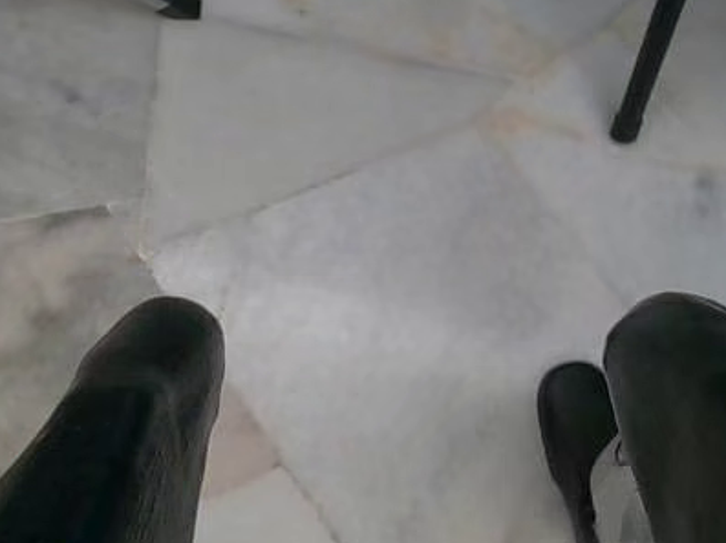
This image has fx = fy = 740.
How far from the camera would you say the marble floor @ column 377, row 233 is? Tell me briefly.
About 60.5 cm.
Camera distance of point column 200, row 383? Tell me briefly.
I'd estimate 9.0 cm.
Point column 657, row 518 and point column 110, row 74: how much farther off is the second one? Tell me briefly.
It's 54.1 cm deeper.
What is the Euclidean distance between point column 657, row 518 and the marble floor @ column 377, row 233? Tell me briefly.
Roughly 52.1 cm in a straight line.
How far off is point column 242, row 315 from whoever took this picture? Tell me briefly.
Roughly 59.6 cm from the viewpoint.
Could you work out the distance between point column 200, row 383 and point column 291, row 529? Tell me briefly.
I get 51.6 cm.
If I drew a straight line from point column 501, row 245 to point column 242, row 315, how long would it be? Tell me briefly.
That's roughly 21.7 cm.
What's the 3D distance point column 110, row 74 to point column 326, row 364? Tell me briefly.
It comes to 30.6 cm.
